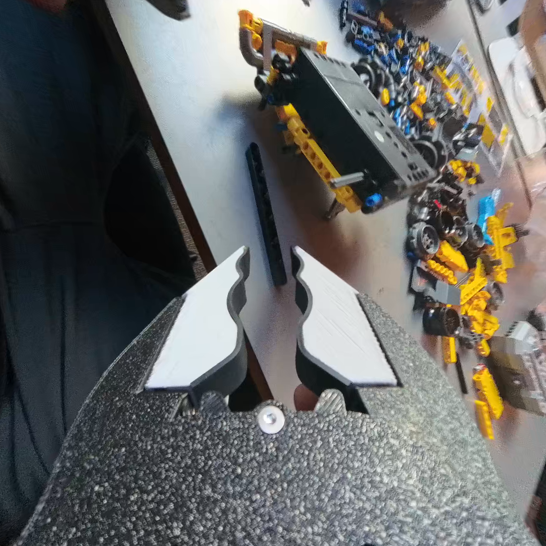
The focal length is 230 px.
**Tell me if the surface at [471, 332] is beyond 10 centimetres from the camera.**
yes

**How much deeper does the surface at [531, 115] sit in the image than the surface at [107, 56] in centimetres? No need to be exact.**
24 centimetres

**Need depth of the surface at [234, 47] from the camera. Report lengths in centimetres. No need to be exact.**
17 centimetres

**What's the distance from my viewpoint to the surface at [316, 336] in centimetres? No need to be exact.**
8 centimetres

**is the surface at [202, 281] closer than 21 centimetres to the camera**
yes

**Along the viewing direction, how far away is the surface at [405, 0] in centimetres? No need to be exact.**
28 centimetres

